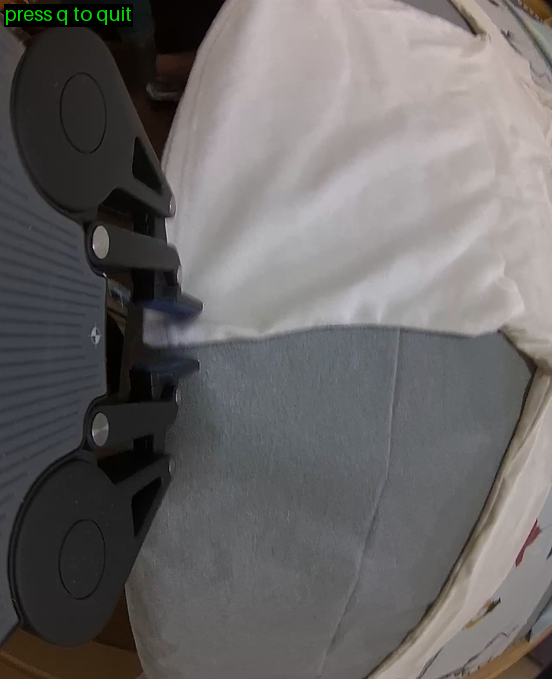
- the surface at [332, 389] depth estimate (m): 0.195
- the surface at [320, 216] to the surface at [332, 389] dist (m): 0.110
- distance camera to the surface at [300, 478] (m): 0.192
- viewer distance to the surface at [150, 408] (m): 0.079
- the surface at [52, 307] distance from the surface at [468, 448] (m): 0.287
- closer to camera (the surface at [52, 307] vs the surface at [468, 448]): surface at [52, 307]
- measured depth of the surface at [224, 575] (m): 0.184
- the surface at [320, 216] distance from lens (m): 0.191
